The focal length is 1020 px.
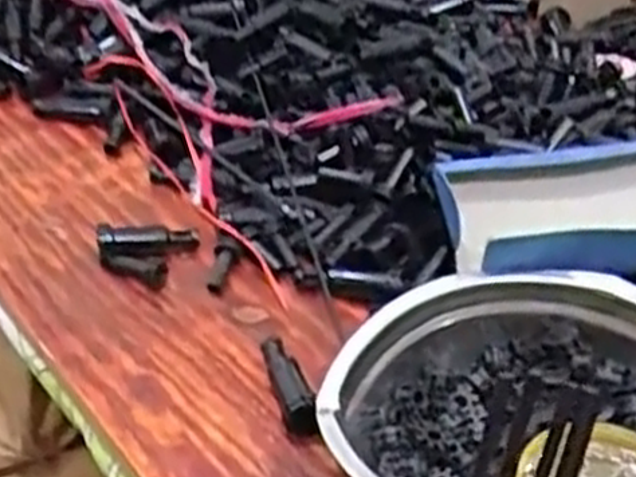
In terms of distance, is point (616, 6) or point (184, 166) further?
point (616, 6)

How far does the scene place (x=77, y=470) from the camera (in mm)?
954

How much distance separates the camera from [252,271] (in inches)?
26.06

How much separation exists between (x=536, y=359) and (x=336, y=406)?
12.2 cm

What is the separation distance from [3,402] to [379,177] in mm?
437

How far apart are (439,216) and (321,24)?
0.258 m

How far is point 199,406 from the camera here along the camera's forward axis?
1.909 ft

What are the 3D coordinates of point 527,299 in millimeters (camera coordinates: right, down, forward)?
(115, 34, 574)

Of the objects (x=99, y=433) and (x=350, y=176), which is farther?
(x=350, y=176)

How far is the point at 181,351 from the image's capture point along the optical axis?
24.05 inches

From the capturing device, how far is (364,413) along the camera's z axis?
53.9cm

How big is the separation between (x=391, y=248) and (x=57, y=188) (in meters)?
0.250

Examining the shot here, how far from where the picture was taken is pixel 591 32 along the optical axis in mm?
887

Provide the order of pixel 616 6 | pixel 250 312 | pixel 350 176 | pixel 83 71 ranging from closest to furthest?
pixel 250 312
pixel 350 176
pixel 83 71
pixel 616 6

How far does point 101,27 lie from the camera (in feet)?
2.775

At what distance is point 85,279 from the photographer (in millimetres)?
658

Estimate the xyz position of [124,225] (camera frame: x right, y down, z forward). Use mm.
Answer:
(-131, -9, 685)

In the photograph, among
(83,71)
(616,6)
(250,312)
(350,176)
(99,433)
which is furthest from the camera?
(616,6)

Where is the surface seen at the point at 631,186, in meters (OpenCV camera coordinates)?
(0.194, -0.032, 0.658)

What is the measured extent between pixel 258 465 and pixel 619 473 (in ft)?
0.599

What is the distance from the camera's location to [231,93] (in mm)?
788

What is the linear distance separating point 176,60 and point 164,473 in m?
0.405

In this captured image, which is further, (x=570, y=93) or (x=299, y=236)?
(x=570, y=93)
